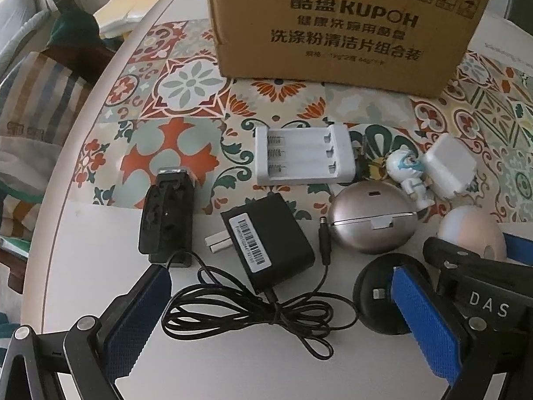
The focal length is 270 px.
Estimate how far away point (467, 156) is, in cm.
18.7
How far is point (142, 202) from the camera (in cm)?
19.8
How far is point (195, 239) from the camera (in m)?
0.186
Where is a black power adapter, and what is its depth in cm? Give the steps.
Pixel: (273, 249)
Edges: (251, 202), (287, 278)
Span in the image = sqrt((287 - 251)^2 + (278 - 202)^2) = 84 px
Physical span: about 5.2 cm
Distance from the camera = focal length * physical span / span in the image = 270 * 5.2 / 84 = 16.7 cm
